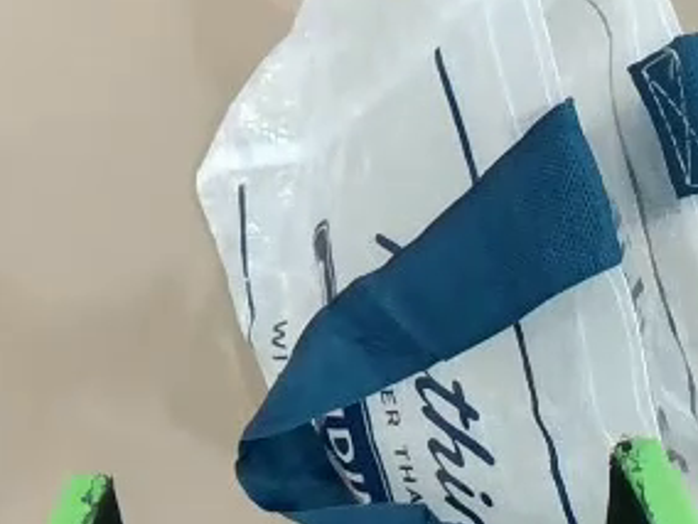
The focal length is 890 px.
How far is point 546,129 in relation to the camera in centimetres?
19.1

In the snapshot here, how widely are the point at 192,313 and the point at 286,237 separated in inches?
3.36

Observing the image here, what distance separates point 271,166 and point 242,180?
0.023 m

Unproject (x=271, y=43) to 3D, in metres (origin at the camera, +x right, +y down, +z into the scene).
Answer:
(-0.040, -0.113, 0.451)

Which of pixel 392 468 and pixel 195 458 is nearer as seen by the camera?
pixel 392 468

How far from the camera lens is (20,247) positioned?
1.396 ft

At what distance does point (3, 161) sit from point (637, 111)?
32.6cm

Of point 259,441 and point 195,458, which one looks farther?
point 195,458

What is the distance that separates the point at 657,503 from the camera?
0.384 ft

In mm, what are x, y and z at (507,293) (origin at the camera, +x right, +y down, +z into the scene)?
(39, 8, 220)

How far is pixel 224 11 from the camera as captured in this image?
1.461ft

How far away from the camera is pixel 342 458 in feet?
1.040

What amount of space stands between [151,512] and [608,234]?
0.330 m

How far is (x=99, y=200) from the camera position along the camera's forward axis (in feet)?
1.425

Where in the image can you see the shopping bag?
(485, 138)

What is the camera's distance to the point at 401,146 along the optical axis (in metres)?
0.254

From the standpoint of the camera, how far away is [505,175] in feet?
0.679

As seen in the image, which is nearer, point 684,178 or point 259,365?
point 684,178
